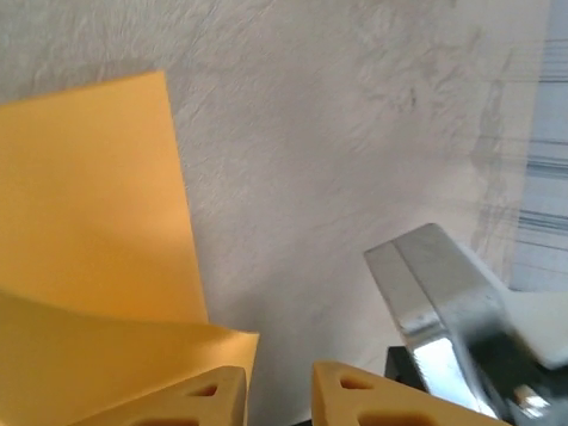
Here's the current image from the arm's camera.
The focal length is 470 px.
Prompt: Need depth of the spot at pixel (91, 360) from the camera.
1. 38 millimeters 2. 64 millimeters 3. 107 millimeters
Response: 3

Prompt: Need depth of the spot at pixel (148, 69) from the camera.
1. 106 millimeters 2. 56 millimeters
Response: 1

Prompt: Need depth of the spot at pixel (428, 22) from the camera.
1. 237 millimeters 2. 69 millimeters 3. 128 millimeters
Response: 1

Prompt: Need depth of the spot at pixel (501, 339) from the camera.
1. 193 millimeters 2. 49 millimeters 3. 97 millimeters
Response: 3

